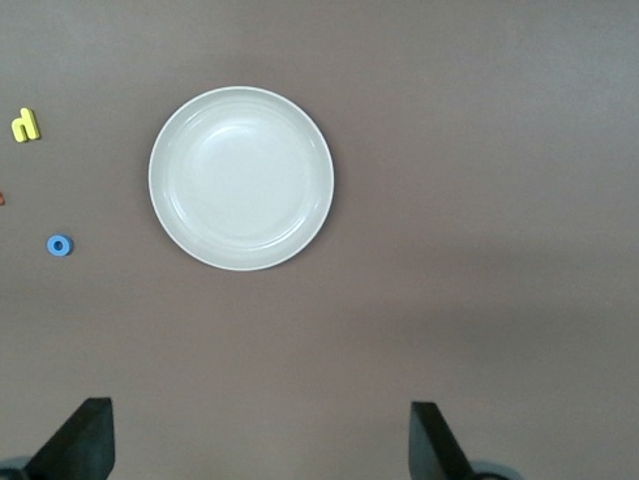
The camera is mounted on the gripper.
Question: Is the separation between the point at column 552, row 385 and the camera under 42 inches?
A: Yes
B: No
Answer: A

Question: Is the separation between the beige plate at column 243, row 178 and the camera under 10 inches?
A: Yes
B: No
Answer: B

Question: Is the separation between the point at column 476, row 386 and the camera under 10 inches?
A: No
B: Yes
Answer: A

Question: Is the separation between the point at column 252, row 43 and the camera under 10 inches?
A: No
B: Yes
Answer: A

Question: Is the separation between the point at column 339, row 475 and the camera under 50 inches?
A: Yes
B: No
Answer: A

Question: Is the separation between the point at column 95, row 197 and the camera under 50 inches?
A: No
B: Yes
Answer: B

